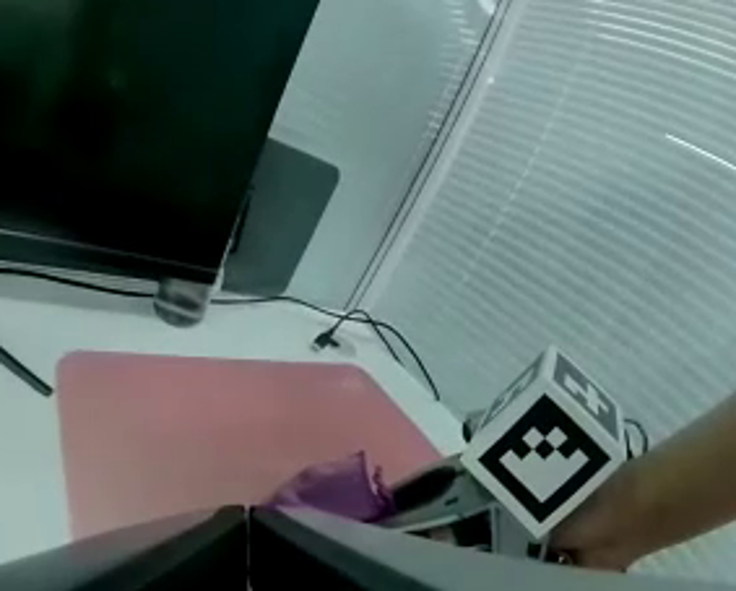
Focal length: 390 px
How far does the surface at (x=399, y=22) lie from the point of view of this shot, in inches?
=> 23.3
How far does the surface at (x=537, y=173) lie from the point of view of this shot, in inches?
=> 26.7
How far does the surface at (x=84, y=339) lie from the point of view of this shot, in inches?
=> 13.2
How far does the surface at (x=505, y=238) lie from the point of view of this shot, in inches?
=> 27.7
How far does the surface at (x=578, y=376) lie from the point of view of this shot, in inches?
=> 9.4
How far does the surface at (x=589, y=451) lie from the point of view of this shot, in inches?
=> 7.7
